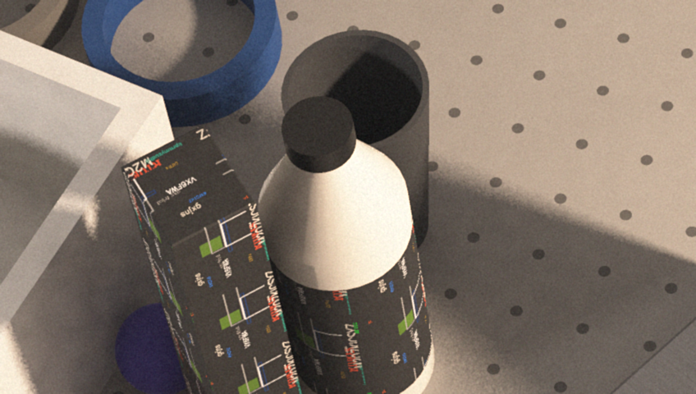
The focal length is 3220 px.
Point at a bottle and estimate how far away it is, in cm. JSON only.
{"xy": [345, 258], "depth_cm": 136.6}
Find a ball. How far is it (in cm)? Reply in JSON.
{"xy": [148, 352], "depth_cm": 146.7}
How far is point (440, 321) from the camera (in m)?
1.505
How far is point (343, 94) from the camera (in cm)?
149.1
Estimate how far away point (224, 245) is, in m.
1.312
